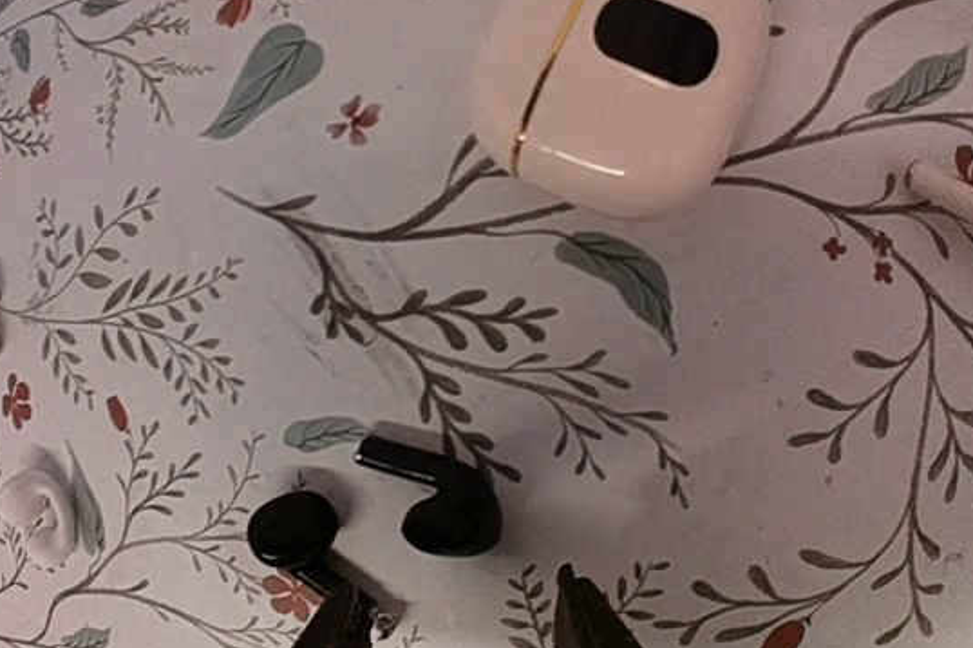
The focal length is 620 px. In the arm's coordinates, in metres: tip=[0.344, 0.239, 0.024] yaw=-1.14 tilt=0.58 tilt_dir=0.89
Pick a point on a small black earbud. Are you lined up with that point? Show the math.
Small black earbud: at (456, 522)
Going straight down, the gripper lands at: (486, 571)
Gap right in the picture ≈ -0.003 m
Gap up in the picture ≈ 0.013 m
Picture right, in the arm's axes = (cos(yaw), sin(yaw)) = (cos(-1.14), sin(-1.14)) = (0.418, -0.909)
Picture up, in the arm's axes = (-sin(yaw), cos(yaw)) = (0.909, 0.418)
Move = gap right * picture right + gap up * picture up = -0.003 * (0.418, -0.909) + 0.013 * (0.909, 0.418) = (0.011, 0.008) m
Target = tip + move = (0.344, 0.239) + (0.011, 0.008) = (0.355, 0.247) m
Distance to move = sqrt(0.011^2 + 0.008^2) = 0.014 m
Lined up (within 0.02 m)? 0.014 < 0.02, so yes
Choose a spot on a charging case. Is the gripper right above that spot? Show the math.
Charging case: at (621, 64)
Going straight down, the gripper lands at: (486, 571)
Gap right in the picture ≈ 0.029 m
Gap up in the picture ≈ 0.085 m
Picture right, in the arm's axes = (cos(yaw), sin(yaw)) = (cos(-1.14), sin(-1.14)) = (0.418, -0.909)
Picture up, in the arm's axes = (-sin(yaw), cos(yaw)) = (0.909, 0.418)
Move = gap right * picture right + gap up * picture up = 0.029 * (0.418, -0.909) + 0.085 * (0.909, 0.418) = (0.089, 0.009) m
Target = tip + move = (0.344, 0.239) + (0.089, 0.009) = (0.433, 0.248) m
Distance to move = sqrt(0.089^2 + 0.009^2) = 0.089 m
Lined up (within 0.02 m)? 0.089 >= 0.02, so no
